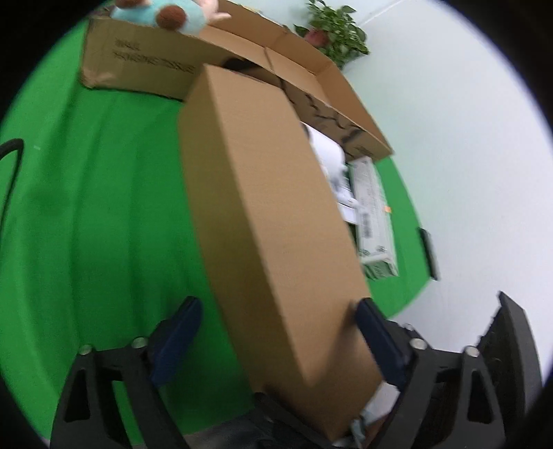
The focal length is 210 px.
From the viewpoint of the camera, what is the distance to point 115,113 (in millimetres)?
111

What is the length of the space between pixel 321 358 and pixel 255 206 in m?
0.085

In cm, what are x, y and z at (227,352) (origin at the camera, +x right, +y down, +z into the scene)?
(-3.3, 7.9, 12.6)

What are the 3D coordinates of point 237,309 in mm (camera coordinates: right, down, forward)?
(-22, 42, 116)

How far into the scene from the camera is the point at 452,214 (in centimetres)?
55.2

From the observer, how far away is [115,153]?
107 millimetres

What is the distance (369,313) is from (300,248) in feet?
0.172

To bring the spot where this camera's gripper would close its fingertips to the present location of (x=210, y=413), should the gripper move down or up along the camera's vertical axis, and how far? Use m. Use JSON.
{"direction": "down", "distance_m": 0.083}

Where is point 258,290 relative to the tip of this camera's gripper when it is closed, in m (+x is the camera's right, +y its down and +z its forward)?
(-0.009, -0.009, -0.030)

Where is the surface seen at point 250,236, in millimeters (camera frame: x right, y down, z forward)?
(-12, 0, 99)

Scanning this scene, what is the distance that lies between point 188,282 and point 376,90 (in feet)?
3.211

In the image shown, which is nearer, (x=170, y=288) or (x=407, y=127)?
(x=170, y=288)

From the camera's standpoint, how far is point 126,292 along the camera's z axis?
0.314 ft

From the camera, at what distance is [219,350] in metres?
0.123

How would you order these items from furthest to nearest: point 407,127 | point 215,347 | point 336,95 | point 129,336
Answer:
1. point 407,127
2. point 336,95
3. point 215,347
4. point 129,336

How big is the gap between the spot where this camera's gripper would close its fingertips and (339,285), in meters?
0.040

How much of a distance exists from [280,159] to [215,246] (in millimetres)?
65

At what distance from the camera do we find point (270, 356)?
0.332ft

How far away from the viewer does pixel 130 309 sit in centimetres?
9.4

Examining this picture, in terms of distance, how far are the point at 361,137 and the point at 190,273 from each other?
0.867 feet

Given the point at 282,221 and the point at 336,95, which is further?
the point at 336,95

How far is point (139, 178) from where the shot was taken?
117 millimetres

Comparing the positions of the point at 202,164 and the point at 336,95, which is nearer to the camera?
the point at 202,164

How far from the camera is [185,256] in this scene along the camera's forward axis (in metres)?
0.128

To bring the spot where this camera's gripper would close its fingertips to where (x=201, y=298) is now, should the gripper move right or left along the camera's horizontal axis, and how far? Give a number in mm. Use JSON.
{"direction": "left", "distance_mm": 48}

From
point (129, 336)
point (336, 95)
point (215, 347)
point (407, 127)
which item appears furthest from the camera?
point (407, 127)

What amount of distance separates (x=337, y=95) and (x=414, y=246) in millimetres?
421
